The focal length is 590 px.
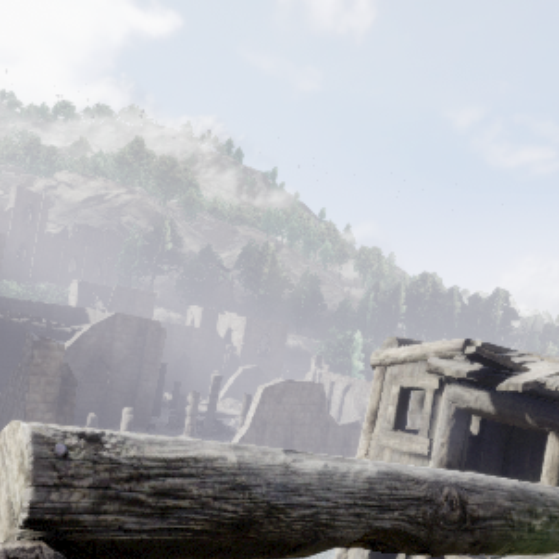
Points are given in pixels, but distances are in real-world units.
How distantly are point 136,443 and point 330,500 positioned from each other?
2.75ft

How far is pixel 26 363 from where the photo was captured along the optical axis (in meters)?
25.2

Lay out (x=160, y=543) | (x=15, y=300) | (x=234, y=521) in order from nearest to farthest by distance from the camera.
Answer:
(x=160, y=543)
(x=234, y=521)
(x=15, y=300)

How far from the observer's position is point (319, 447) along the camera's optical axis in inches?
1386

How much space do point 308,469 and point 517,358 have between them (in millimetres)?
9813

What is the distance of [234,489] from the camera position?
2081mm

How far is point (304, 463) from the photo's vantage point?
2.38 metres

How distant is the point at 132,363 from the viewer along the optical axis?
38.4 metres

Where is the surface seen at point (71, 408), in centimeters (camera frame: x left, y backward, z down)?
(873, -2621, 573)

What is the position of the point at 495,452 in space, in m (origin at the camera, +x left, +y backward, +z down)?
(-4.52, -11.54, 3.65)

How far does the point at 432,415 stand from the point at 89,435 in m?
10.2

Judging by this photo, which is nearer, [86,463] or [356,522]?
[86,463]

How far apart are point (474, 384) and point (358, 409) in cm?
4056

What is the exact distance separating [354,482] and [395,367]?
33.2ft

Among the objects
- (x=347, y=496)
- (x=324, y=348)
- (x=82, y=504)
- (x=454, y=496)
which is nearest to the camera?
(x=82, y=504)

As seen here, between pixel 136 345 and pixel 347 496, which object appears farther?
pixel 136 345

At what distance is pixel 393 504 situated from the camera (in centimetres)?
255

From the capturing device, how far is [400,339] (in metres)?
12.7

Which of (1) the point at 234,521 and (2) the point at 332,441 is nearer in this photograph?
(1) the point at 234,521

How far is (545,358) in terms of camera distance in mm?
10825

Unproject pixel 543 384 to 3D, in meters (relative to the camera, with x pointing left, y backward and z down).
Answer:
(-4.17, -8.74, 1.68)

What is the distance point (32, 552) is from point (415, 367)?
10.9 m

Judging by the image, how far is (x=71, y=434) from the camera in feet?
6.25
